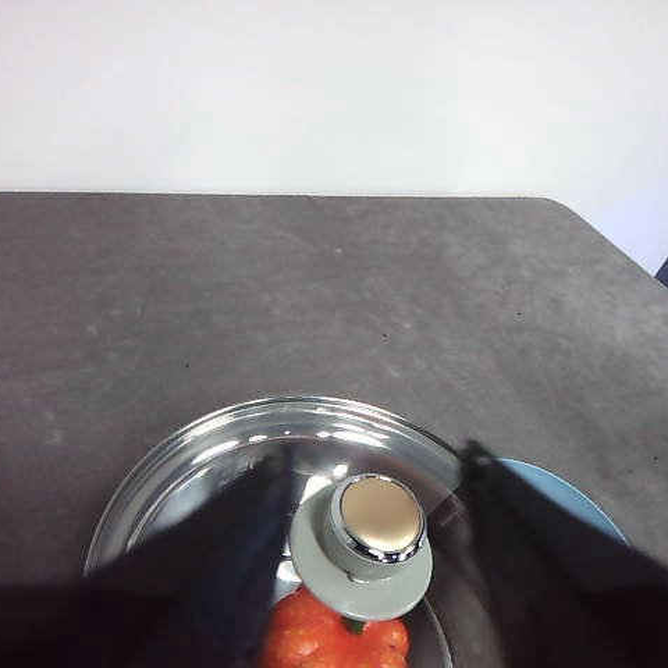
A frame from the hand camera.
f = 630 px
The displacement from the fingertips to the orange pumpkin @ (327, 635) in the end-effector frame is three centimetres to the left, nineteen centimetres down and fourteen centimetres forward.
